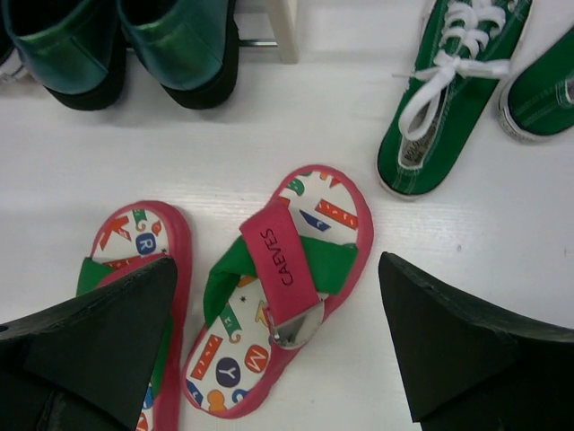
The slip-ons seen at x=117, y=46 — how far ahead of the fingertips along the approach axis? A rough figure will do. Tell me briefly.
Roughly 28 centimeters.
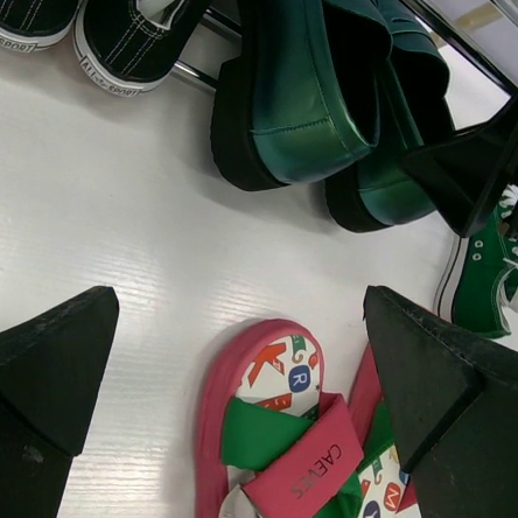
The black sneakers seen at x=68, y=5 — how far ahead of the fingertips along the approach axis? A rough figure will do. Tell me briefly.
Roughly 18 centimeters.
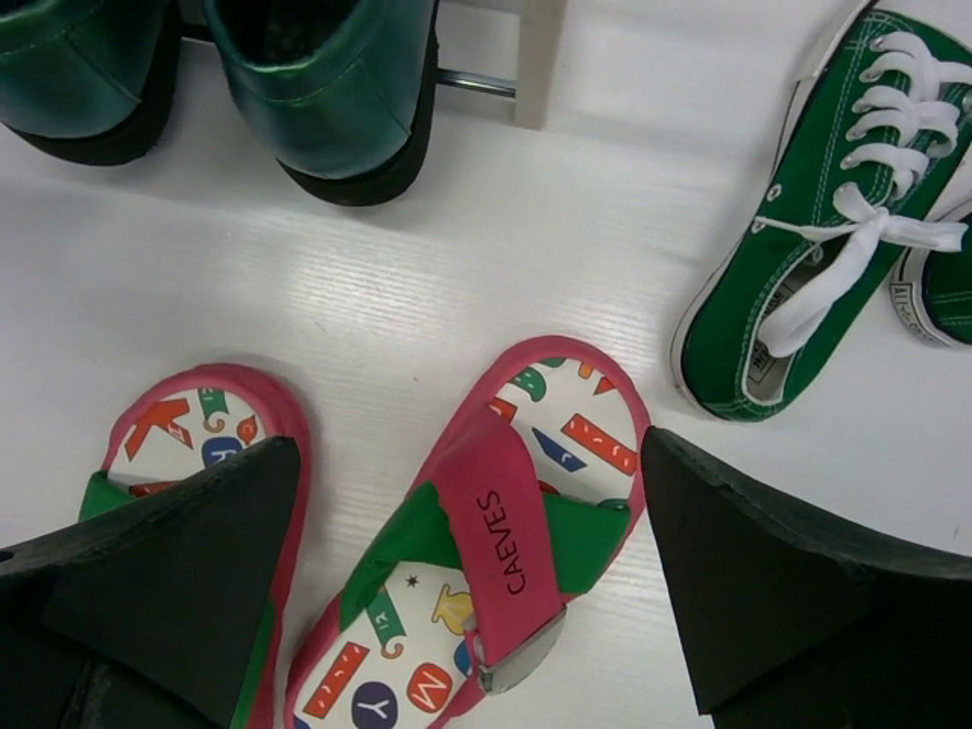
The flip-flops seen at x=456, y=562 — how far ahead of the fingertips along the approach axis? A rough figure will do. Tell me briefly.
Roughly 2 centimeters.
